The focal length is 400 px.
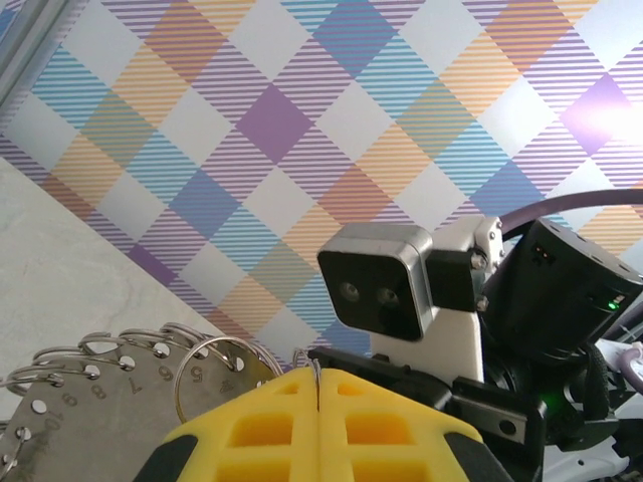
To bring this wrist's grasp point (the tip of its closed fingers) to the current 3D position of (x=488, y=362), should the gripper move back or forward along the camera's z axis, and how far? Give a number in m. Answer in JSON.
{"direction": "forward", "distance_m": 0.113}

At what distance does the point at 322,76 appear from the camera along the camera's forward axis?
588 mm

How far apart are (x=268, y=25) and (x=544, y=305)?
0.54m

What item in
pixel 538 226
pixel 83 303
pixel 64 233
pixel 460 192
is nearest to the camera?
pixel 538 226

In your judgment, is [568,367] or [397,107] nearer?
[568,367]

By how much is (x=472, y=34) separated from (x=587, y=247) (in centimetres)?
47.9

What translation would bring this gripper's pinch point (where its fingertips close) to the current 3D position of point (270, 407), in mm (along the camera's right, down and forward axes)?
(-9, -5, -21)

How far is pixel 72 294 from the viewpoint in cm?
47.4

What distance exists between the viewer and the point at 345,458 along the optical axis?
57 millimetres

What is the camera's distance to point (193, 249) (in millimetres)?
678

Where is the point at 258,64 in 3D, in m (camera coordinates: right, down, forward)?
(-0.085, -0.264, 0.584)

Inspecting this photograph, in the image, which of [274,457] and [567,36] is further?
[567,36]

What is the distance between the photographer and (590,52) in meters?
0.57

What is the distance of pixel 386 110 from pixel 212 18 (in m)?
0.29

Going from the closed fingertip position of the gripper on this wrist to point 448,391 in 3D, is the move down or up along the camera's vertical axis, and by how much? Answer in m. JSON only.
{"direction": "down", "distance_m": 0.025}

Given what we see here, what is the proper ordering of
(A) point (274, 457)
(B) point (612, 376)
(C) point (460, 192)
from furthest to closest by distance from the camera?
(C) point (460, 192)
(B) point (612, 376)
(A) point (274, 457)

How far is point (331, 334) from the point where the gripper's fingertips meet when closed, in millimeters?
645

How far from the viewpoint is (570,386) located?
8.74 inches

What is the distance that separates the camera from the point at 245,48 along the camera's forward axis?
0.58 metres

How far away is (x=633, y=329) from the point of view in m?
0.68

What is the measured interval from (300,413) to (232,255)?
626 mm

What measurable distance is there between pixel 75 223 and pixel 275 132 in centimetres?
32.6

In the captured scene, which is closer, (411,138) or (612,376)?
(612,376)

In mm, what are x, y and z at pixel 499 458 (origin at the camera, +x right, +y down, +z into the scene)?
(73, 86, 155)

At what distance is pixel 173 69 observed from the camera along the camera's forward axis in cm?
58.9

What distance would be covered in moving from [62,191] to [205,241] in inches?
9.77

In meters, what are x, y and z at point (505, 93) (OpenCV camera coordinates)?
(0.286, -0.224, 0.589)
